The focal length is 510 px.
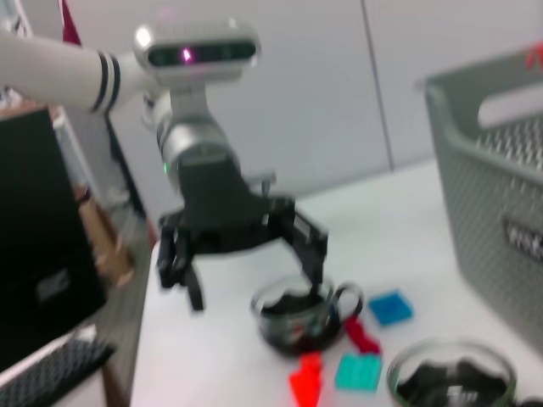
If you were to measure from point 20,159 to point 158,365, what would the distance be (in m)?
0.383

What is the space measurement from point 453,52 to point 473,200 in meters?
0.459

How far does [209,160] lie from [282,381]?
193mm

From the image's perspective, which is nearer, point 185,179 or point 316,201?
point 185,179

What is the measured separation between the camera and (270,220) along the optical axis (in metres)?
0.395

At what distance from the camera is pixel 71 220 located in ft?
2.532

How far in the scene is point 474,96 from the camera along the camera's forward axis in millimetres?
478

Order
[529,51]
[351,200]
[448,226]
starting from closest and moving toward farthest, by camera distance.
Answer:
[529,51], [448,226], [351,200]

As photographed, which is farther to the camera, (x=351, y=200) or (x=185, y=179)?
(x=351, y=200)

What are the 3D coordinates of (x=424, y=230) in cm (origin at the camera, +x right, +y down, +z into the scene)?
(17.9, 3.0, 62.1)

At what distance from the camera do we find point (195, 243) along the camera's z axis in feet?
1.279

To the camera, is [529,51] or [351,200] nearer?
[529,51]

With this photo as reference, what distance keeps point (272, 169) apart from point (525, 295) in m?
0.518

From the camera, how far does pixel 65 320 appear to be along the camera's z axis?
29.58 inches

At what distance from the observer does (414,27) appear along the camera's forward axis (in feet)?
2.528

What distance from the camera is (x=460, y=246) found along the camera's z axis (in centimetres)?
47.0

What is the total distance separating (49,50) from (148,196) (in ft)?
1.511

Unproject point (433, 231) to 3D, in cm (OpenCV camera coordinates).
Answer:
(18.5, 3.2, 61.1)

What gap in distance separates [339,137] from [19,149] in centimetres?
46.9

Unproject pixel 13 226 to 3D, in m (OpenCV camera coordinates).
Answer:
(-0.347, 0.029, 0.683)

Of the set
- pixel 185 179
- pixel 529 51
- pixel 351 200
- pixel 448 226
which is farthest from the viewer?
pixel 351 200

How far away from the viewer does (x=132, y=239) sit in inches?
96.70

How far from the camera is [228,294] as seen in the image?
59.5cm
